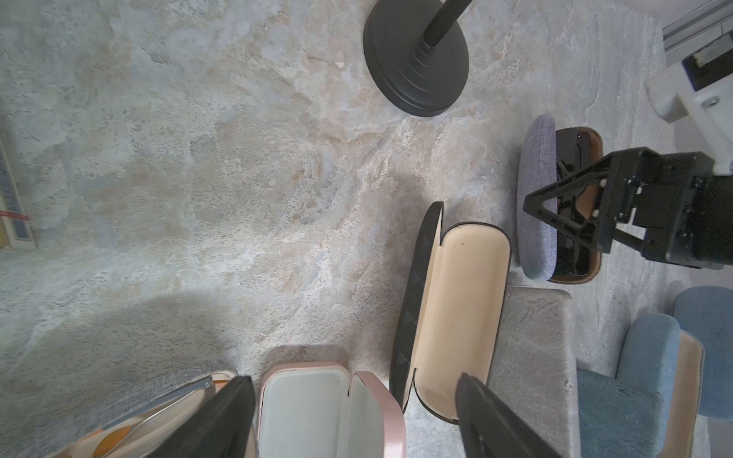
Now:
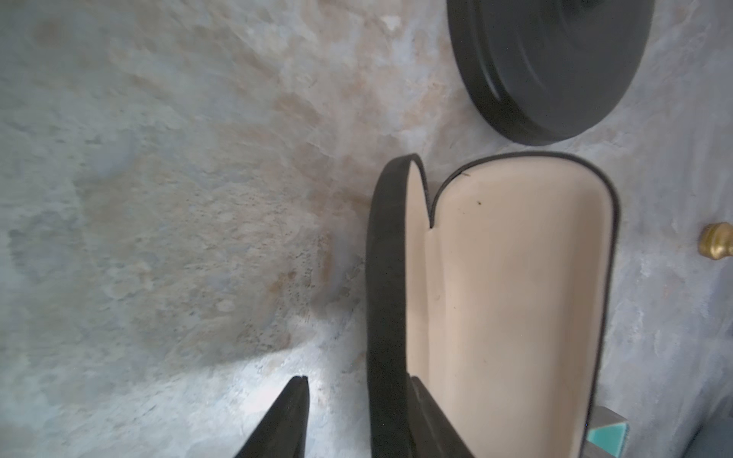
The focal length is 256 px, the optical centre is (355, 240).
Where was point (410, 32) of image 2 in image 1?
[349, 68]
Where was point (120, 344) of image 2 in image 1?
[226, 194]
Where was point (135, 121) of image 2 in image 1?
[238, 102]
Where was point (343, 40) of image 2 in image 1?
[319, 72]
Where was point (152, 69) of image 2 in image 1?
[245, 83]
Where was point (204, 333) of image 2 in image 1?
[262, 194]
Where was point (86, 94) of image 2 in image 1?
[221, 92]
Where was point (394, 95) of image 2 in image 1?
[345, 93]
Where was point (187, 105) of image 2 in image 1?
[257, 96]
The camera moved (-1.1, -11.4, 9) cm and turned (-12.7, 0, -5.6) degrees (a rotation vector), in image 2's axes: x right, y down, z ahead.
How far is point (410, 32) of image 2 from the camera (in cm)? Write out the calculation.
Same point in image 1: (349, 68)
Lens distortion: small, but non-square pixels can throw off triangulation
Depth by eye ≈ 10.1 cm
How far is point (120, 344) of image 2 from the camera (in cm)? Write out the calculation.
Same point in image 1: (226, 194)
Lens distortion: small, but non-square pixels can throw off triangulation
Depth by eye ≈ 8.6 cm
